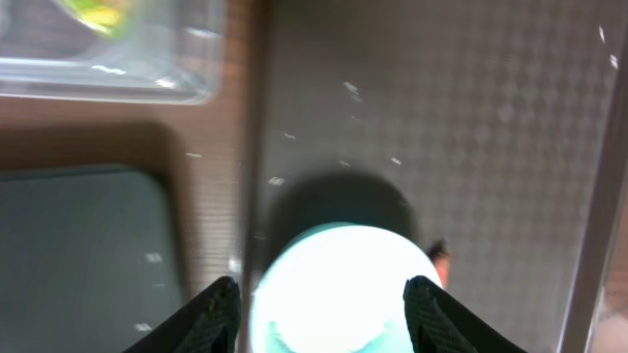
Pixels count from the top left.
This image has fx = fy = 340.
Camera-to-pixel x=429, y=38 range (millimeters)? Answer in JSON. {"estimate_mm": 239}
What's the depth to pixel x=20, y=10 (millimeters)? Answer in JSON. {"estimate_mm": 202}
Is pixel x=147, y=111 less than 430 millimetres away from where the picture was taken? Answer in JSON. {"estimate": true}
